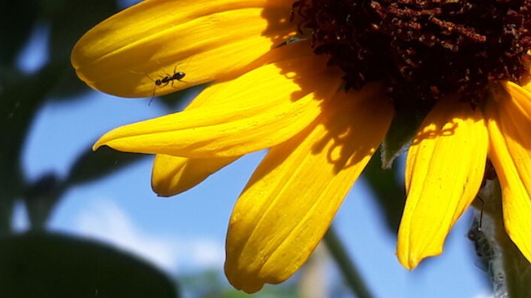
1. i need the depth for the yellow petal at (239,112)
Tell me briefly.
Around 0.226 meters.
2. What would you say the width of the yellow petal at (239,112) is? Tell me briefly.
0.011 meters wide.
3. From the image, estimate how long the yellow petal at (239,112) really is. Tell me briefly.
Around 0.038 meters, longest side.
